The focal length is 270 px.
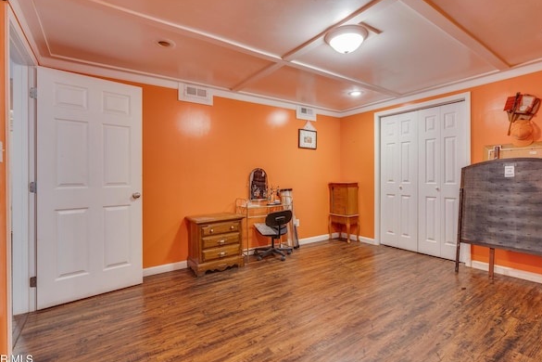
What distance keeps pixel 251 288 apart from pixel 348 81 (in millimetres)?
2812

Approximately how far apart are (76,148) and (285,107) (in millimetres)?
3028

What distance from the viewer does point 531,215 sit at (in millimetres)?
2737

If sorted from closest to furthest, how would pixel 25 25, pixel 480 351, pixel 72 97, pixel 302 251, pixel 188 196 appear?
pixel 480 351 < pixel 25 25 < pixel 72 97 < pixel 188 196 < pixel 302 251

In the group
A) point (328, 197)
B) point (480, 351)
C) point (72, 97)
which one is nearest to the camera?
point (480, 351)

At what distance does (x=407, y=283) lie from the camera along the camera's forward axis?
3.02m

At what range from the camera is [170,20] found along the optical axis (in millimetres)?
2180

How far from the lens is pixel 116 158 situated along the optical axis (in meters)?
2.92

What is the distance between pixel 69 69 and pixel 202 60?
143 cm

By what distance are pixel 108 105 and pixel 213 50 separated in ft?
4.11

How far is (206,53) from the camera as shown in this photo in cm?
274

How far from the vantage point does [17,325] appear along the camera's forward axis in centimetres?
227

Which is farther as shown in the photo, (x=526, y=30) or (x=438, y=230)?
(x=438, y=230)

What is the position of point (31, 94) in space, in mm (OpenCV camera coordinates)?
(-2162, -787, 2492)

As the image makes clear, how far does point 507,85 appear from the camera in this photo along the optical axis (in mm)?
3122

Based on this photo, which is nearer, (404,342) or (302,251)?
(404,342)

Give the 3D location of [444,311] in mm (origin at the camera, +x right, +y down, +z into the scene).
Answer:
(1577, 1182, 2375)

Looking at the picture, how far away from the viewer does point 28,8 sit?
6.61 ft

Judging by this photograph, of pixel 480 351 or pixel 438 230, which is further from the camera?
pixel 438 230

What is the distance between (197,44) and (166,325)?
8.26ft

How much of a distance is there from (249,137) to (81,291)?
2.78 metres

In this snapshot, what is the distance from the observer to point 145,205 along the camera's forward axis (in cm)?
336

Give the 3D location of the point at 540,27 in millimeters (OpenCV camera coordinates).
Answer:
(2309, -1313, 2184)
